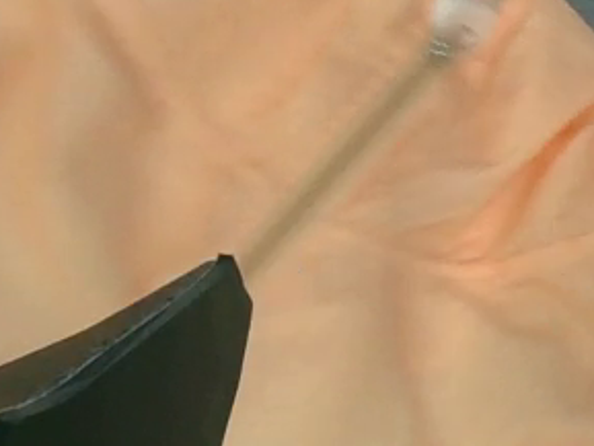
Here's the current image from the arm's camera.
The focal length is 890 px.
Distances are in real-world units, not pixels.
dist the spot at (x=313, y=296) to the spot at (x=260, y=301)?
About 0.020 m.
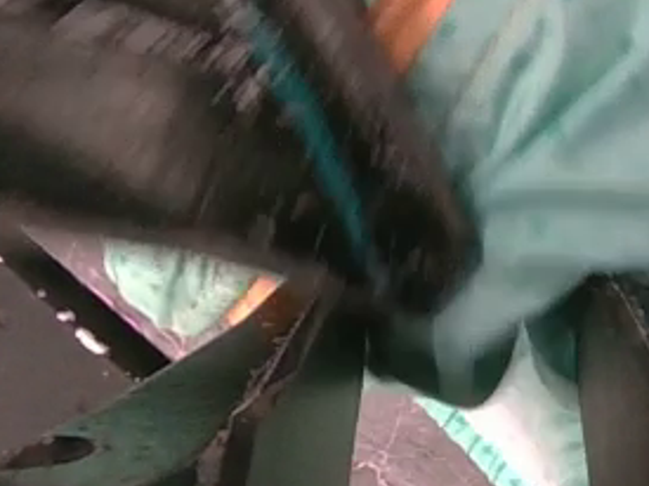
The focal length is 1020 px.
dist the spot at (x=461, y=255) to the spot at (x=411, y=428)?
About 0.110 m.
